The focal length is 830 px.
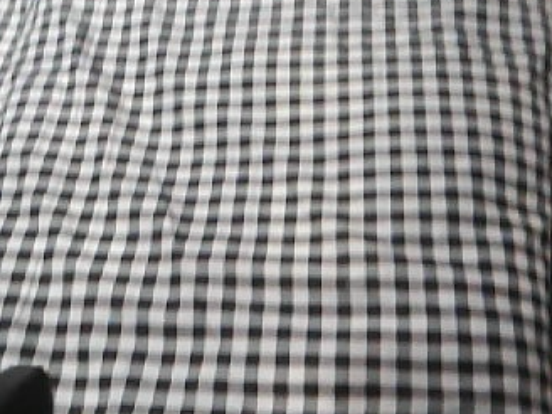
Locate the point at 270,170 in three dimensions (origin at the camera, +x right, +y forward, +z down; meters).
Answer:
(-0.004, 0.683, -0.029)

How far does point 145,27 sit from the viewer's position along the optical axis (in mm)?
810

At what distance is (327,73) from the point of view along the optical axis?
2.384ft

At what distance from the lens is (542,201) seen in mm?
655

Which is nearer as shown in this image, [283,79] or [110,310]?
[110,310]

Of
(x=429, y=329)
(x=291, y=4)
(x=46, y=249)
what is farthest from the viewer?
(x=291, y=4)

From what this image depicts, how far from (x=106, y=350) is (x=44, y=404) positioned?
50.5cm

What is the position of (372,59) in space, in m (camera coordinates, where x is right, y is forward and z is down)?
(0.085, 0.726, -0.129)

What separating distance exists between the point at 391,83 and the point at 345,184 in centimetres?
11.0

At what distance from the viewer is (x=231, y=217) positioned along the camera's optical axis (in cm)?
66.6

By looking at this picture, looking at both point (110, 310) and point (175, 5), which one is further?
point (175, 5)

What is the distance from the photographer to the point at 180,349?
603 mm

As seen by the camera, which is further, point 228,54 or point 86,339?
point 228,54

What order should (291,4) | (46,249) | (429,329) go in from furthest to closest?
(291,4) → (46,249) → (429,329)

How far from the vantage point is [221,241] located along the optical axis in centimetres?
65.2

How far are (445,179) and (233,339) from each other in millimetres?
205

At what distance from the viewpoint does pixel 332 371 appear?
56.9cm

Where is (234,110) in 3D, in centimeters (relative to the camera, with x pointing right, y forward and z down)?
(-3.4, 72.8, -8.3)

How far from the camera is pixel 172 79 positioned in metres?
0.766

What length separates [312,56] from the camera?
2.433 ft

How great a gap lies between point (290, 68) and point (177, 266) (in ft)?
0.693

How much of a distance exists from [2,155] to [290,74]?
25.6cm

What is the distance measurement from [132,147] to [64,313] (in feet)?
0.533
